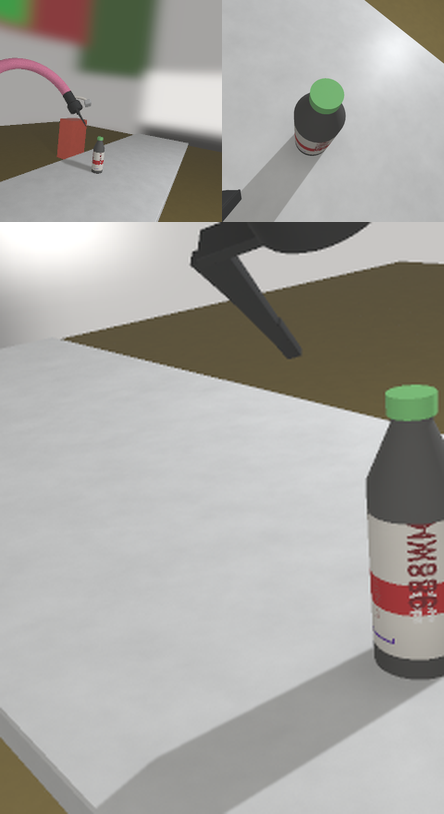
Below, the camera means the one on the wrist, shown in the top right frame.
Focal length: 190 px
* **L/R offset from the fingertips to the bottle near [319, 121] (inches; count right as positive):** -1.4
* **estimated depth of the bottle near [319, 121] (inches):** 7.4
